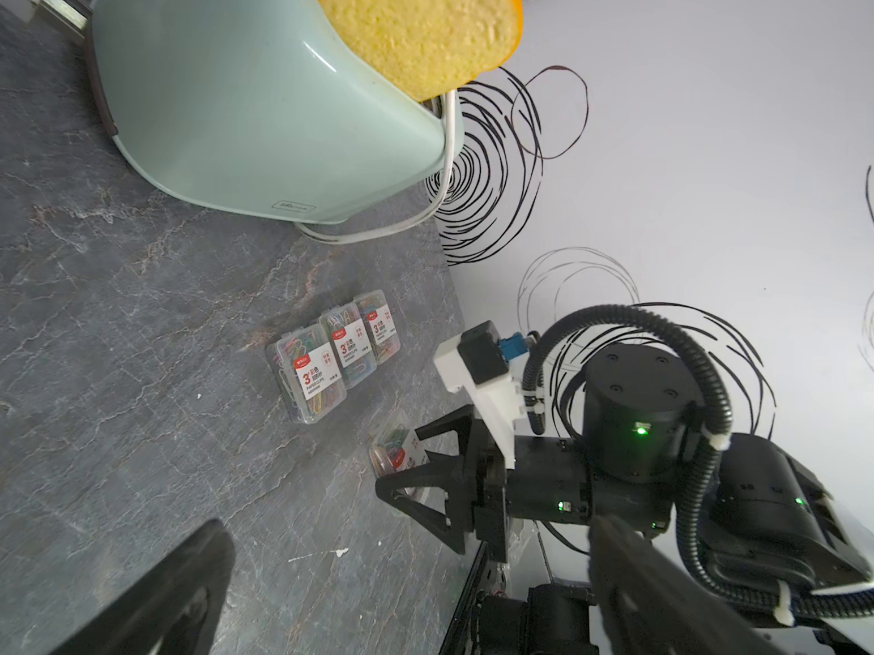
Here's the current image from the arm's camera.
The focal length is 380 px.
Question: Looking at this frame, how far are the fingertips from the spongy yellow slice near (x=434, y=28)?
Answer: 8.8 in

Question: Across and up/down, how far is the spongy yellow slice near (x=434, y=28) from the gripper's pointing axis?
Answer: 0.5 in right; 5.0 in up

